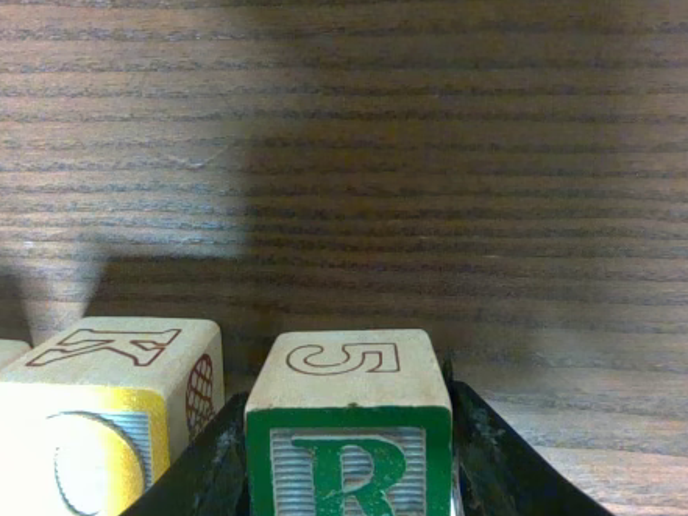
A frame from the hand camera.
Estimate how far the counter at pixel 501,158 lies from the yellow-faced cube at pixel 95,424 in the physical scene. About 8.0 centimeters
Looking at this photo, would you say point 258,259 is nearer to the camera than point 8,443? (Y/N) N
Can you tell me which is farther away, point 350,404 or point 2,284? Point 2,284
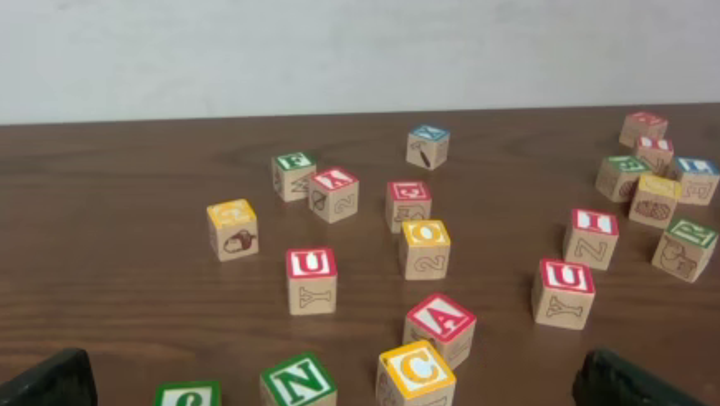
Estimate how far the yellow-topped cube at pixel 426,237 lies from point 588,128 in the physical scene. About 34.0 centimeters
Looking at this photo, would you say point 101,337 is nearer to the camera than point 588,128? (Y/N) Y
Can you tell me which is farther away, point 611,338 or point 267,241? Point 267,241
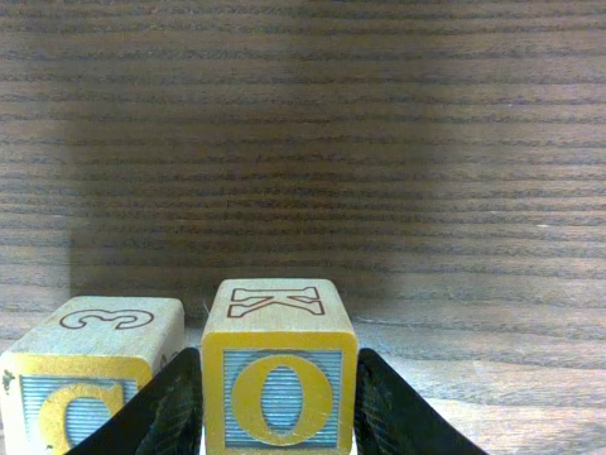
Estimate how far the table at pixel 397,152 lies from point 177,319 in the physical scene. About 6.6 centimeters
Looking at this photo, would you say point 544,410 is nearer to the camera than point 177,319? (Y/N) N
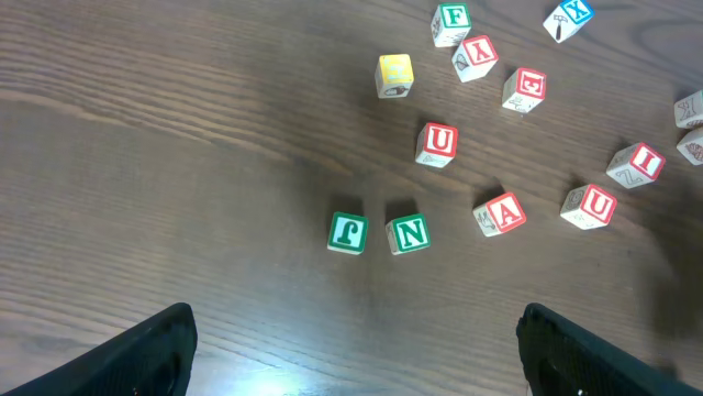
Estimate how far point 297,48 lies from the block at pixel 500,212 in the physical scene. About 26.2 centimeters
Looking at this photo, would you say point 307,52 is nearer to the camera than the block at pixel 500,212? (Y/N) N
